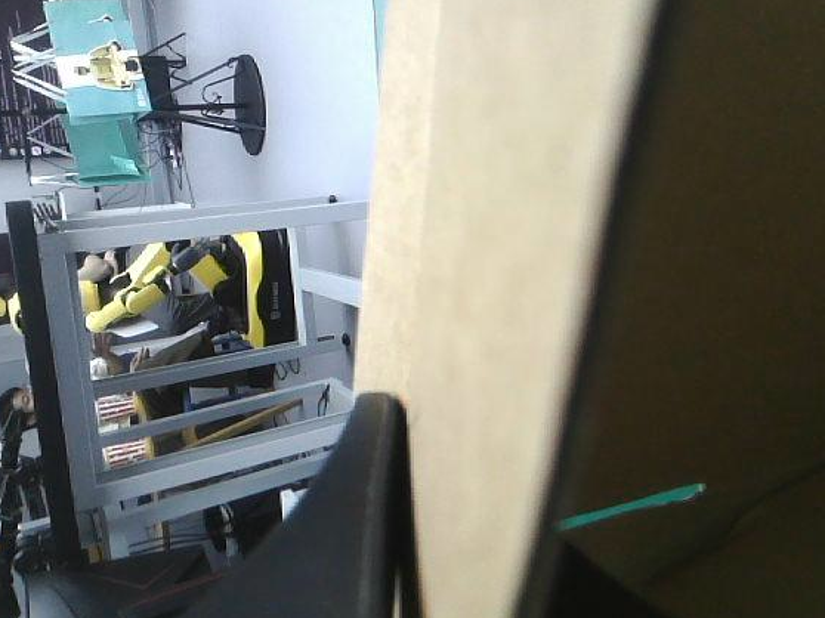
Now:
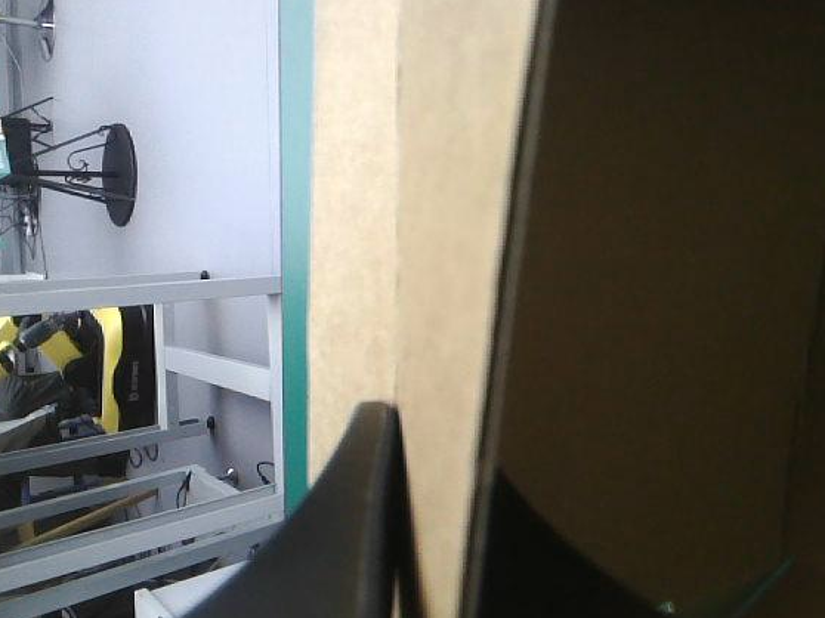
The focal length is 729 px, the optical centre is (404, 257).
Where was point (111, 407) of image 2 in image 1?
[256, 324]
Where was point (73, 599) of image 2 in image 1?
[230, 496]
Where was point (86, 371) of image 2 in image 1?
[232, 292]
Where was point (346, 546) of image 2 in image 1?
on the gripper
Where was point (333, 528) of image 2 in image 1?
on the gripper
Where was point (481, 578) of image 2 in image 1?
on the gripper
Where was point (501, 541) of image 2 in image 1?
on the gripper
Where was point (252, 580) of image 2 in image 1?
on the gripper
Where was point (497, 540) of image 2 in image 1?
on the gripper
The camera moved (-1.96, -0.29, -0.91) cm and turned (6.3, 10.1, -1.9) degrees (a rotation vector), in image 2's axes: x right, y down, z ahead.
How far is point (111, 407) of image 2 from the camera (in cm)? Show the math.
Same point in image 1: (256, 324)
Lens distortion: small
Corrected for the turn = (256, 324) rotated by (-6.3, -10.1, 1.9) degrees = (108, 405)
Shift in x = 108 - 111 = -3 px, too small to triangulate
Depth by eye: about 330.9 cm
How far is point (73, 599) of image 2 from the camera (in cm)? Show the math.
Same point in image 1: (230, 496)
Lens distortion: small
Corrected for the turn = (230, 496) rotated by (-6.3, -10.1, 1.9) degrees = (65, 598)
Shift in x = 65 - 73 = -8 px, too small to triangulate
Depth by eye: about 183.7 cm
